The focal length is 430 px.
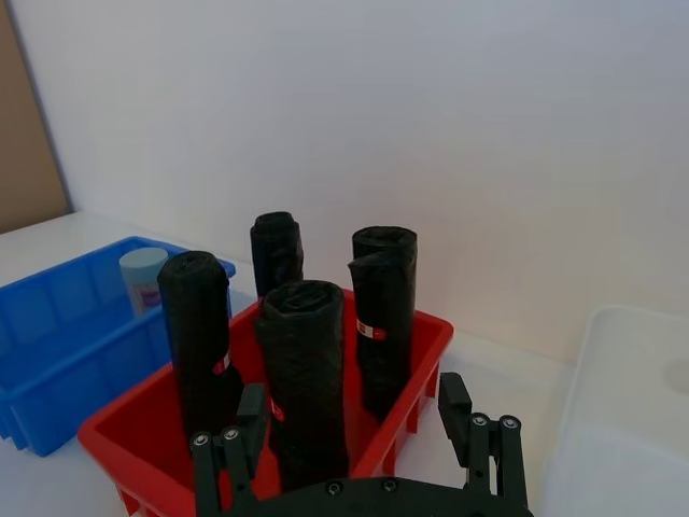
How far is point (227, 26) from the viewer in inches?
19.10

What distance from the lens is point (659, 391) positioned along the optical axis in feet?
1.032

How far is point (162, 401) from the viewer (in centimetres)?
31.2

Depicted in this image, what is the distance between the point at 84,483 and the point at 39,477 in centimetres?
3.7

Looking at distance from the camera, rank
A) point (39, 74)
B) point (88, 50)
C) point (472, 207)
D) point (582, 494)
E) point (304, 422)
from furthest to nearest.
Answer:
point (39, 74) > point (88, 50) > point (472, 207) > point (582, 494) > point (304, 422)

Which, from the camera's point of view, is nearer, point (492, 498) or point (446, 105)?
point (492, 498)

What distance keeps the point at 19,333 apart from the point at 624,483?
0.562 metres

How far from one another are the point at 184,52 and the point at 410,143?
0.322 m

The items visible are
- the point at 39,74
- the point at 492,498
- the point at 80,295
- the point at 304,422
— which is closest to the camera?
the point at 492,498

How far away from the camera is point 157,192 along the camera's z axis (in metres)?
0.673

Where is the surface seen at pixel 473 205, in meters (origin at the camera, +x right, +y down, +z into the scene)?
(0.129, -0.053, 0.418)

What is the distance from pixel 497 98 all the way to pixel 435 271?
0.188 m

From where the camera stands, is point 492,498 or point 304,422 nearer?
point 492,498

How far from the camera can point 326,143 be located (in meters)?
0.478

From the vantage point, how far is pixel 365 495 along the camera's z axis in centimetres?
11.1

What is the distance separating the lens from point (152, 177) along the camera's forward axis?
2.187 feet

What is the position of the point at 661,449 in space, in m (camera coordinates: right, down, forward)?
(0.246, 0.147, 0.325)

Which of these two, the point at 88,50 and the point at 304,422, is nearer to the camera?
the point at 304,422

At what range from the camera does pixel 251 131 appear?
0.527m

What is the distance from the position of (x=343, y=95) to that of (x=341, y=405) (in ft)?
1.047

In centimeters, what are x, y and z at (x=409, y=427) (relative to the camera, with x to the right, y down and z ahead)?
(5.4, 13.6, 34.3)

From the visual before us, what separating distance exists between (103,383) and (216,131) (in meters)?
0.340

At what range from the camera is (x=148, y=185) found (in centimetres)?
68.1
